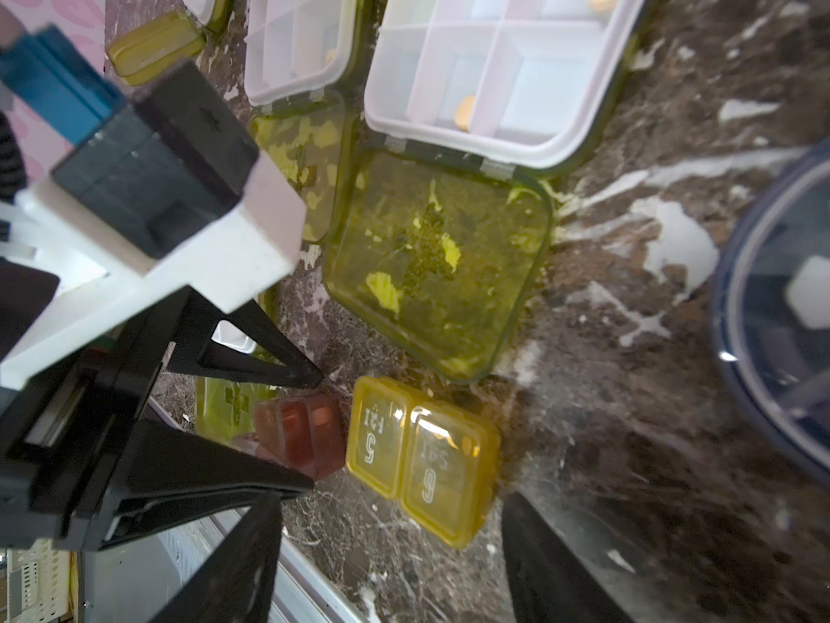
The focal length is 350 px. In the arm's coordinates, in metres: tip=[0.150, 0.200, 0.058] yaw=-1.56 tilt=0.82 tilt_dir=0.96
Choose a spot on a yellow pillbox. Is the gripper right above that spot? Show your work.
Yellow pillbox: pixel (424, 463)
Where the gripper would land: (446, 473)
Error right in the image ≈ -0.009 m
Error up in the image ≈ 0.001 m
Image right, in the arm's axes = (cos(yaw), sin(yaw)) = (cos(-1.56), sin(-1.56)) = (0.011, -1.000)
Image up, in the arm's axes = (-sin(yaw), cos(yaw)) = (1.000, 0.011)
Move = error right × image right + error up × image up = -0.009 × (0.011, -1.000) + 0.001 × (1.000, 0.011) = (0.001, 0.009) m
Goal = tip + move = (0.150, 0.200) + (0.001, 0.009) = (0.151, 0.209) m
Length of the move = √(0.001² + 0.009²) = 0.009 m
Lined up (within 0.02 m)? 0.009 < 0.02, so yes
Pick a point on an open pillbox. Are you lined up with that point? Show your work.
Open pillbox: pixel (485, 70)
Where the gripper would land: (446, 473)
Error right in the image ≈ 0.011 m
Error up in the image ≈ 0.121 m
Image right, in the arm's axes = (cos(yaw), sin(yaw)) = (cos(-1.56), sin(-1.56)) = (0.011, -1.000)
Image up, in the arm's axes = (-sin(yaw), cos(yaw)) = (1.000, 0.011)
Move = error right × image right + error up × image up = 0.011 × (0.011, -1.000) + 0.121 × (1.000, 0.011) = (0.121, -0.010) m
Goal = tip + move = (0.150, 0.200) + (0.121, -0.010) = (0.271, 0.190) m
Length of the move = √(0.121² + (-0.010)²) = 0.121 m
Lined up (within 0.02 m)? 0.121 ≥ 0.02, so no
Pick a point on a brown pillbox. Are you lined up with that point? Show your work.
Brown pillbox: pixel (296, 441)
Where the gripper would land: (446, 473)
Error right in the image ≈ -0.087 m
Error up in the image ≈ -0.011 m, after correcting for the viewing angle (in raw pixels, the point is above the landing spot)
Image right, in the arm's axes = (cos(yaw), sin(yaw)) = (cos(-1.56), sin(-1.56)) = (0.011, -1.000)
Image up, in the arm's axes = (-sin(yaw), cos(yaw)) = (1.000, 0.011)
Move = error right × image right + error up × image up = -0.087 × (0.011, -1.000) + (-0.011) × (1.000, 0.011) = (-0.012, 0.087) m
Goal = tip + move = (0.150, 0.200) + (-0.012, 0.087) = (0.138, 0.287) m
Length of the move = √((-0.012)² + 0.087²) = 0.088 m
Lined up (within 0.02 m)? 0.088 ≥ 0.02, so no
